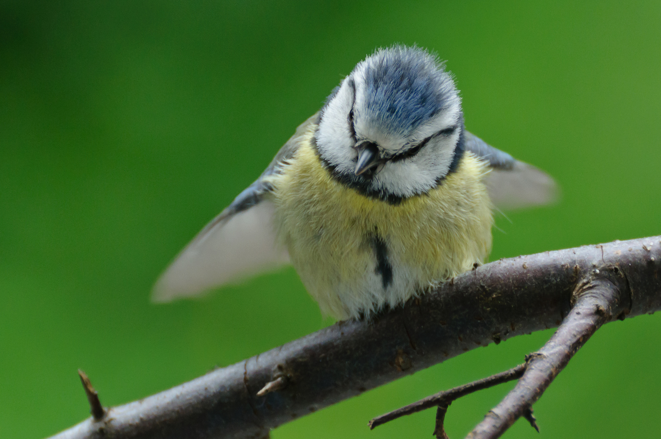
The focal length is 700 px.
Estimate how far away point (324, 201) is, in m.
0.217
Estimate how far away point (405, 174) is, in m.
0.208
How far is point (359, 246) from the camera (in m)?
0.213
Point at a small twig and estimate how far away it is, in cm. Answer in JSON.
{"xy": [450, 396], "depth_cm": 16.5}
